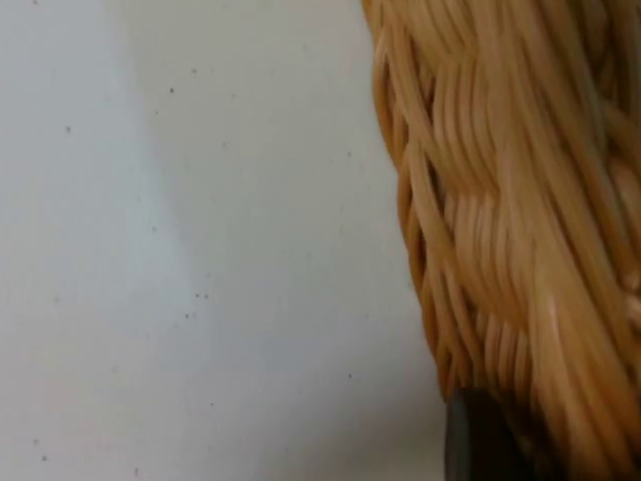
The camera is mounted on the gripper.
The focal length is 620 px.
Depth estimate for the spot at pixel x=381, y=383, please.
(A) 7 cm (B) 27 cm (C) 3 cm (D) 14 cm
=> (D)
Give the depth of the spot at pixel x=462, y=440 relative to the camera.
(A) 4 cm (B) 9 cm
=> (B)
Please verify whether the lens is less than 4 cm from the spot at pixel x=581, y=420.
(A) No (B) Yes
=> (A)
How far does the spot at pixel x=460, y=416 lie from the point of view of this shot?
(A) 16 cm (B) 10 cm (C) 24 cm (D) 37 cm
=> (B)
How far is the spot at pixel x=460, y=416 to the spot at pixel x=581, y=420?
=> 2 cm
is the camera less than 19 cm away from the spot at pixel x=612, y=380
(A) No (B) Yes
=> (B)
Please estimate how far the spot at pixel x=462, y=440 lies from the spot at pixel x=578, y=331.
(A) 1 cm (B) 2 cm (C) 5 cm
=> (B)
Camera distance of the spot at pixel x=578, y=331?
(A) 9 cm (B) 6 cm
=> (A)
